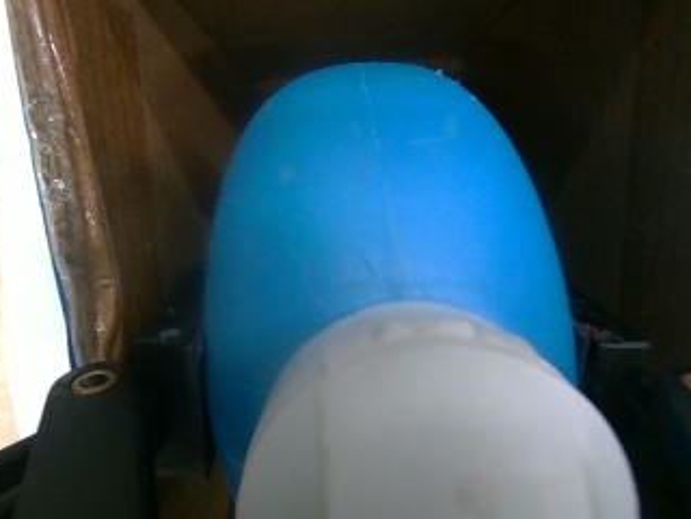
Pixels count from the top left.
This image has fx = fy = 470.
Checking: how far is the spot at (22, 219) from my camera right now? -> about 234 mm
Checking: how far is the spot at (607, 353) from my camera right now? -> about 74 mm
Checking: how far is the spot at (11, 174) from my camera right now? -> about 230 mm
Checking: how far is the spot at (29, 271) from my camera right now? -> about 240 mm
